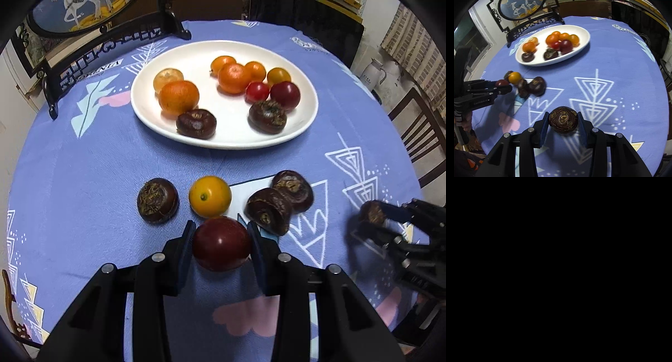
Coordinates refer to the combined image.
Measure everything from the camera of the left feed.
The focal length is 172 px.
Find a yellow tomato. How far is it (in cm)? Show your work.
Pixel: (209, 196)
Edges: (189, 202), (230, 192)
Size in the image = √((230 - 189)² + (202 - 192)²) = 42 px
Physical size ≈ 3.5 cm
Depth = focal length · physical size / size in the image = 172 · 3.5 / 42 = 14.3 cm
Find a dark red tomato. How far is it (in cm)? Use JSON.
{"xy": [222, 244], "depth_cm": 9.3}
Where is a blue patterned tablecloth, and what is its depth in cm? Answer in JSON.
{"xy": [83, 172], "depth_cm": 16.9}
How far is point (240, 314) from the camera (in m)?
0.121
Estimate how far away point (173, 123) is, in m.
0.185
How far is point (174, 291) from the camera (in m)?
0.064
